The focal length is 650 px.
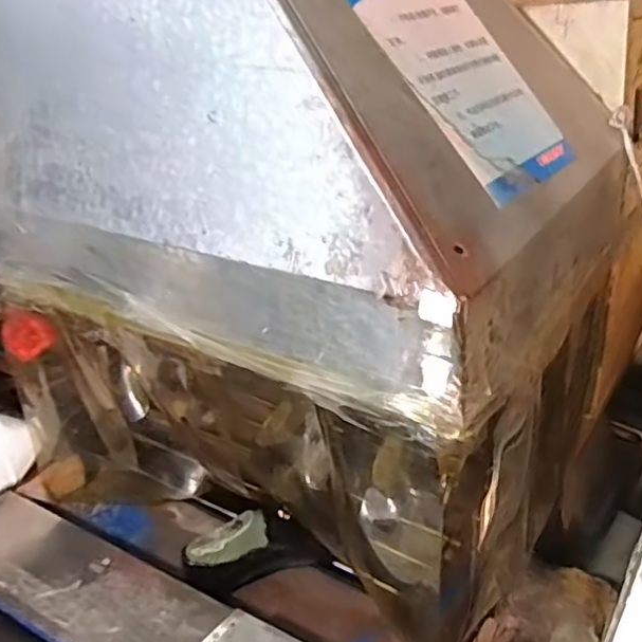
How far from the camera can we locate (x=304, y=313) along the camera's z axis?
2.095 feet

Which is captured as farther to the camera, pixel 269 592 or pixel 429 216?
pixel 269 592

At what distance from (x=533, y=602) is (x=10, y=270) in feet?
3.421

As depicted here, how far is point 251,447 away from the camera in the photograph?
1130 mm

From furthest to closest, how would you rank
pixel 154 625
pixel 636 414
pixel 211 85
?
pixel 636 414 > pixel 154 625 > pixel 211 85

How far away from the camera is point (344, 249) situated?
0.581 meters

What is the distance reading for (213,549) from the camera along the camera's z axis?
0.872 m

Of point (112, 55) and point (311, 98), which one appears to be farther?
point (112, 55)

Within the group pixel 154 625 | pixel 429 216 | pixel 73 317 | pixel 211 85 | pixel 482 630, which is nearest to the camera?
pixel 429 216

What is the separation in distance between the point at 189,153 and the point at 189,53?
90mm

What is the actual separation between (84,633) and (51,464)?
0.362 m

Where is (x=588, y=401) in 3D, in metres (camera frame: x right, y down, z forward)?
(0.450, 0.135, 1.012)

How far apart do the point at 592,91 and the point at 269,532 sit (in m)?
0.746

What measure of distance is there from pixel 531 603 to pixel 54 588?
2.694 ft

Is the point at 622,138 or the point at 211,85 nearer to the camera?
the point at 211,85

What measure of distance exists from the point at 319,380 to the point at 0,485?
63.0cm

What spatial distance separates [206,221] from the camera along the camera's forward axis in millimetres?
669

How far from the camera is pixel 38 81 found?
31.19 inches

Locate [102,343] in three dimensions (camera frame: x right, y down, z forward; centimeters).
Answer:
(-27.8, 3.3, 92.3)

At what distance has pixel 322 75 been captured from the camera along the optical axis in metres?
0.573

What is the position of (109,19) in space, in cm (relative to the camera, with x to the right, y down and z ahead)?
(-20.0, -29.8, 71.6)

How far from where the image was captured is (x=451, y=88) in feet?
2.142

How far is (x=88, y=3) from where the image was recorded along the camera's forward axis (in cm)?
73.3
